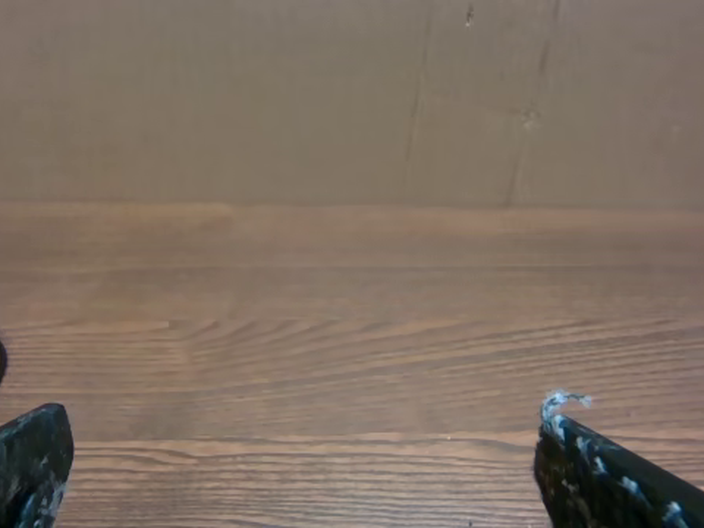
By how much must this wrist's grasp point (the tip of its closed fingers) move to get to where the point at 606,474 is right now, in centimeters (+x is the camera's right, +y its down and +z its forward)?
(4.9, -0.1, -1.7)

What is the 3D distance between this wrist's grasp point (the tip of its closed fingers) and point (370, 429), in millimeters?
226

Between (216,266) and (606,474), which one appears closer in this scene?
(606,474)

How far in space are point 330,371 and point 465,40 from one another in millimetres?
415

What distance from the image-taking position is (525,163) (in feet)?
2.078

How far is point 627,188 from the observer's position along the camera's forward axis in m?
0.670

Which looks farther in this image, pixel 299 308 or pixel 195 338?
pixel 299 308

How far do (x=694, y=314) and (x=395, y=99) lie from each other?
14.71 inches

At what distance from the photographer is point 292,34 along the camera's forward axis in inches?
20.62

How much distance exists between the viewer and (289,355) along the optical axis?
0.363 metres

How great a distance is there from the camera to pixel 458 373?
1.187 feet

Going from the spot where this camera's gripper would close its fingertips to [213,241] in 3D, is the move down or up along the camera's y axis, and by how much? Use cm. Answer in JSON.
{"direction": "up", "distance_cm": 5.9}

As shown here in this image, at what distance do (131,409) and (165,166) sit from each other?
0.360 meters

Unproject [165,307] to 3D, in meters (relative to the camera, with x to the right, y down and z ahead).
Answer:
(-0.163, 0.038, 0.402)

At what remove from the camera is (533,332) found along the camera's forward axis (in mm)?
414

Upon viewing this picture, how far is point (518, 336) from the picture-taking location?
1.333 ft

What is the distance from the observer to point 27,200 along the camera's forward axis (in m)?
0.569

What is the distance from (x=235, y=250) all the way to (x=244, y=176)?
0.137m

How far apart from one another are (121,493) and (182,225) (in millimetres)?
343

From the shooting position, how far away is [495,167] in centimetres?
63.1

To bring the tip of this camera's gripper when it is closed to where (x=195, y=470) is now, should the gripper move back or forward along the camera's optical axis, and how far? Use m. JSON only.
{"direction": "forward", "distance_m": 0.175}

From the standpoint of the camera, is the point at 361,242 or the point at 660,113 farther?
the point at 660,113

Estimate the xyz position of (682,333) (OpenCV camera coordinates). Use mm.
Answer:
(282, 60, 431)

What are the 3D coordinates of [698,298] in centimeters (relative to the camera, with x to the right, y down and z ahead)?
(33.2, 3.3, 48.5)

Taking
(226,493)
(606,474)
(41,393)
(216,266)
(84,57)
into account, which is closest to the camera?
(606,474)

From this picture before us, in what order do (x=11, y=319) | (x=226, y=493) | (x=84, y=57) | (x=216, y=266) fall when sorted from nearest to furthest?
(x=226, y=493) → (x=11, y=319) → (x=216, y=266) → (x=84, y=57)

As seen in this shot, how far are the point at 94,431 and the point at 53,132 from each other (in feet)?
1.364
